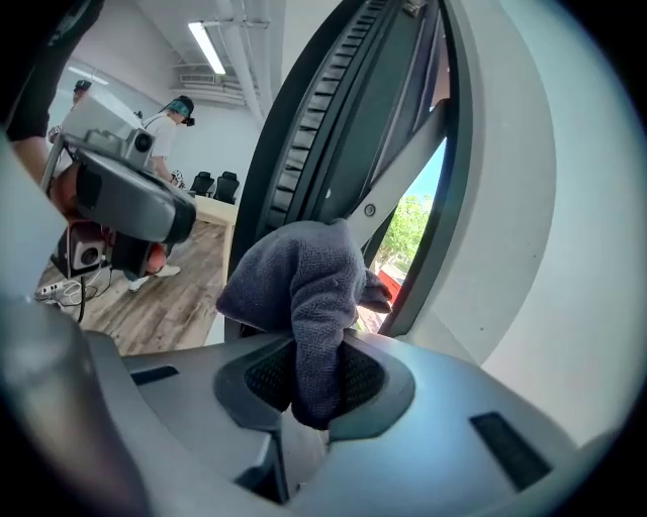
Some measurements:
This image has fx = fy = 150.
Comparing the point at (309, 304) and the slanted sash bar @ (400, 173), the smaller distance from the camera belongs to the point at (309, 304).
Of the point at (431, 326) and the point at (262, 250), the one with the larger depth is the point at (431, 326).
From the viewpoint, the point at (433, 148) is farther than the point at (303, 312) by approximately 0.032 m.
Straight-line distance, the point at (297, 166) to the slanted sash bar @ (400, 173): 0.089 m.
The range from the camera to the point at (297, 166) is 0.097 m.
As the crow flies, the point at (303, 312) to the point at (282, 238) is 0.048 m.
